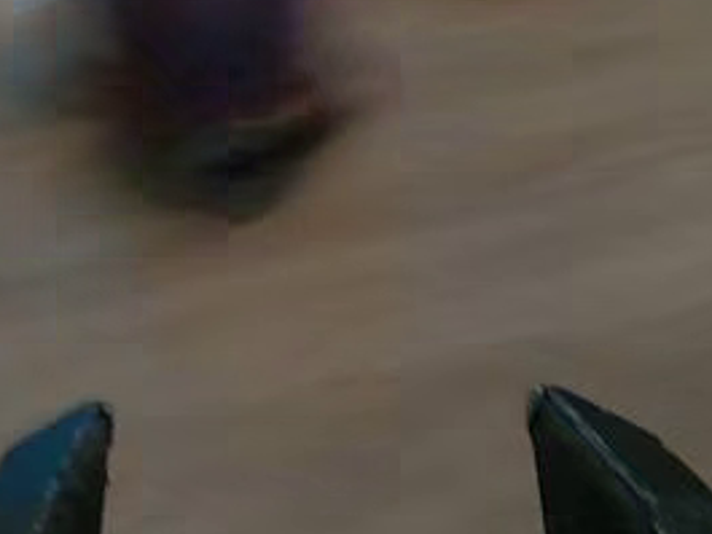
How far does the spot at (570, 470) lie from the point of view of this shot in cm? 9.9
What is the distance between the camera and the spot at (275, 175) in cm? 36.1
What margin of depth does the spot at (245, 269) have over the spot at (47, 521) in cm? 23.8
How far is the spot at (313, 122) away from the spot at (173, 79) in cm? 5.5
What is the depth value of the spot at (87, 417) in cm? 10.1
